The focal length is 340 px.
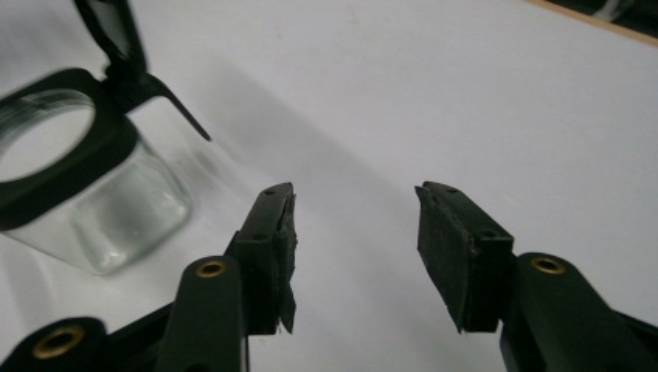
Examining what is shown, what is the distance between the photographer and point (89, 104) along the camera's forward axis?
0.556 ft

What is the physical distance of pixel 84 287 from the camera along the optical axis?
19.5cm

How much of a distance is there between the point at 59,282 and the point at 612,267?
12.17 inches

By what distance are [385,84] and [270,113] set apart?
0.092 m

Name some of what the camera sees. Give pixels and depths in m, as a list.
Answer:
- jar (93, 202): 0.226 m

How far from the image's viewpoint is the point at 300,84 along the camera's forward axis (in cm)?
27.1

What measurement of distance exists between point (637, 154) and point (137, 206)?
0.322 m

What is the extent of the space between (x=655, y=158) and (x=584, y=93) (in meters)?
0.063

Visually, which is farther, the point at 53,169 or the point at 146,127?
the point at 146,127

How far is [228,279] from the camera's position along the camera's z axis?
0.065m

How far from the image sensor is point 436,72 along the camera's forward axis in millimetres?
267

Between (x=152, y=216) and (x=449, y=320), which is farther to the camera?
(x=152, y=216)

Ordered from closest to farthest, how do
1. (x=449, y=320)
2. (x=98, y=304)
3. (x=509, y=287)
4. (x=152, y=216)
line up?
1. (x=509, y=287)
2. (x=449, y=320)
3. (x=98, y=304)
4. (x=152, y=216)

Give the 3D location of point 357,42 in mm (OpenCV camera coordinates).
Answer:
(26, -125, 295)

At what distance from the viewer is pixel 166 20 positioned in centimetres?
34.1

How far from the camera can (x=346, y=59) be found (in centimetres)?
28.3

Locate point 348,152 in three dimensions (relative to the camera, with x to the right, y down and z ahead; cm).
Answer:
(1.4, -2.2, 23.0)

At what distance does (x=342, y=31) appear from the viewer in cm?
30.5
